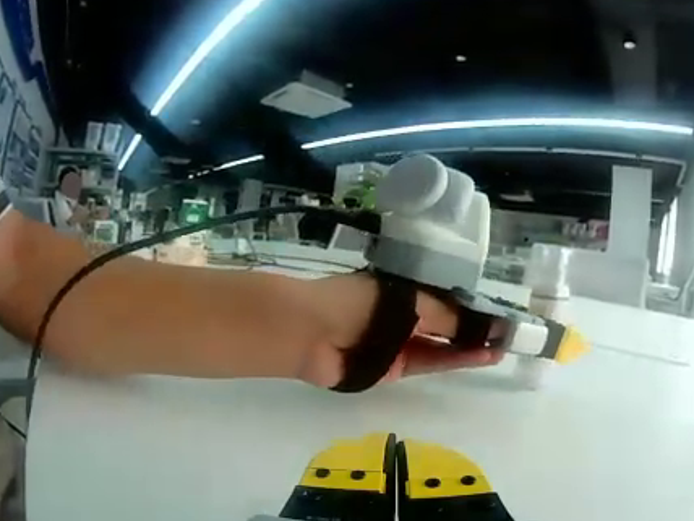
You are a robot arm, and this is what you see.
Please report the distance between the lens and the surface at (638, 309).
75.8 cm.
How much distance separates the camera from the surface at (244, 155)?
About 569.9 cm from the camera.
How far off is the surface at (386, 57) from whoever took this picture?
Around 299.7 cm.
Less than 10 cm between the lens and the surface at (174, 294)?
No
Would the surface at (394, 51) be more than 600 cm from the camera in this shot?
No
